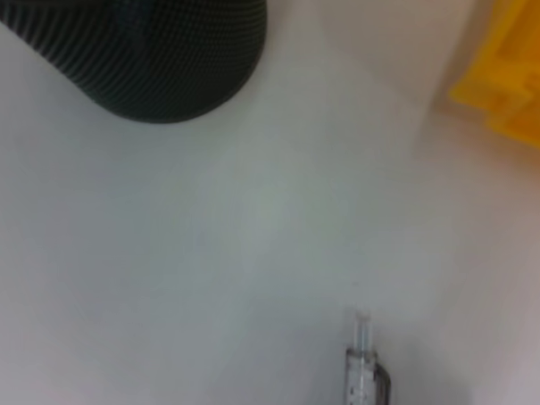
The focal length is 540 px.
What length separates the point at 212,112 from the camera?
199 mm

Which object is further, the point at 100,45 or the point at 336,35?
the point at 336,35

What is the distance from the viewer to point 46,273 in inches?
7.65

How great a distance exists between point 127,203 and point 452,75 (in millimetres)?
128

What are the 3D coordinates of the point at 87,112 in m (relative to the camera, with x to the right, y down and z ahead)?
(-0.067, -0.033, 0.200)

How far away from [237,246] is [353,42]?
0.087 meters

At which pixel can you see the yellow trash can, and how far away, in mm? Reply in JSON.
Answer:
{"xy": [514, 86], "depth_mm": 135}

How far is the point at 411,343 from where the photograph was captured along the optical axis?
190 mm

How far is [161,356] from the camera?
0.191 meters

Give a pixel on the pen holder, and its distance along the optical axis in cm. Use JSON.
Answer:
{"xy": [149, 50], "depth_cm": 13.5}

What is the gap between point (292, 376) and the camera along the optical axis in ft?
0.621

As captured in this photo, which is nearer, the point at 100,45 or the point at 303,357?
the point at 100,45

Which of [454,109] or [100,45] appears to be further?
[454,109]

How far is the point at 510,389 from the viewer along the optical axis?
188mm

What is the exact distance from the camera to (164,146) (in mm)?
198

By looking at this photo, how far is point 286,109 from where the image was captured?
19.9 cm

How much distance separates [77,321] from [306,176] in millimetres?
97

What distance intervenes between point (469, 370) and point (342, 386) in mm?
44

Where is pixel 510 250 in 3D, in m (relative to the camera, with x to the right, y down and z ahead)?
(0.085, 0.017, 0.193)
